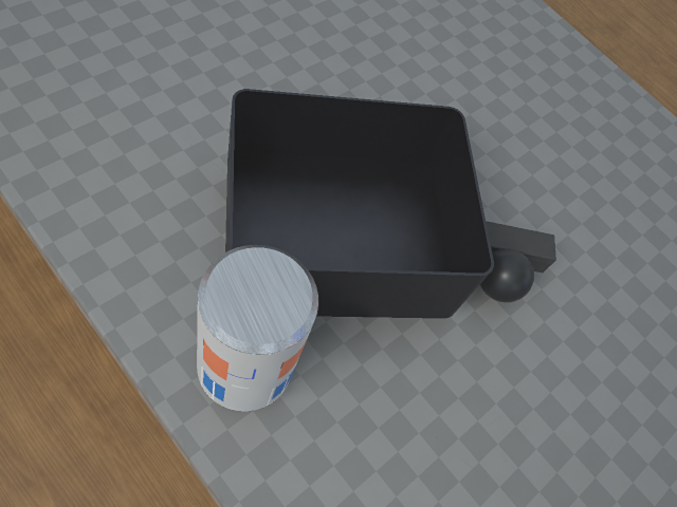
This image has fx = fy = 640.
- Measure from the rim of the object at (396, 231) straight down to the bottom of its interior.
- 73 mm
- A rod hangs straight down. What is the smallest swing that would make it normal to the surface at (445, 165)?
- 90°
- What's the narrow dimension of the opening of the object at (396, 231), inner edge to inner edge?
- 146 mm
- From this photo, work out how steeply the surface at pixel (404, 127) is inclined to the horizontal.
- 90°
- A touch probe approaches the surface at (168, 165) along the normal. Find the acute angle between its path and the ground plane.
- 90°
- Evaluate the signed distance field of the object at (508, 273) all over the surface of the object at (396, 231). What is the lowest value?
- 15 mm
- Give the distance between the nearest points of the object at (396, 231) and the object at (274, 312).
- 6 mm
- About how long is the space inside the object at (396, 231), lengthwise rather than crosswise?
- 178 mm
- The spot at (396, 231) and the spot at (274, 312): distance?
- 209 mm
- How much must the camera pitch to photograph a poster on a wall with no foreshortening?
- 59°
